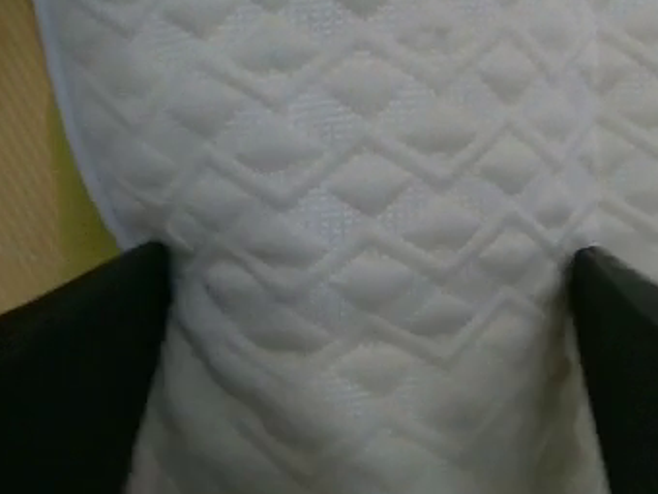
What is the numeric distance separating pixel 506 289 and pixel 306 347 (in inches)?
1.44

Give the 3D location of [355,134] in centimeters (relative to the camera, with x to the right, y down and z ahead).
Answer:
(0.4, -1.9, 12.5)

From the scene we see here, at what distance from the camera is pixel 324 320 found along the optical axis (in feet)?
0.433

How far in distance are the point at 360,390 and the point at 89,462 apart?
0.145 ft

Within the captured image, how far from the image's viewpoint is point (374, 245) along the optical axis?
12.9 cm

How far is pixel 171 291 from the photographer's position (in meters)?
0.141

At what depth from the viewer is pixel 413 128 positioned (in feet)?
0.410

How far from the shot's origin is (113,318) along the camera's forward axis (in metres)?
0.124

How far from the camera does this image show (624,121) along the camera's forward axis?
0.449ft

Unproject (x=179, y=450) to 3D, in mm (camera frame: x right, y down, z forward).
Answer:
(-25, 35, 137)

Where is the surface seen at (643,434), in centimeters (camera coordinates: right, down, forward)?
(4.4, 2.6, 10.5)

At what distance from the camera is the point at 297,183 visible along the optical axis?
4.98 inches

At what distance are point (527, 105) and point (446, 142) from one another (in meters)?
0.017

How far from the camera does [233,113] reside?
12.5cm

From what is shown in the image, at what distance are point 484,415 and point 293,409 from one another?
0.113ft

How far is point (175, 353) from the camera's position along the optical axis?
137 millimetres

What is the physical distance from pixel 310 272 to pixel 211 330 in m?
0.020

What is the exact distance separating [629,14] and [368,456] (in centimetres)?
9.4
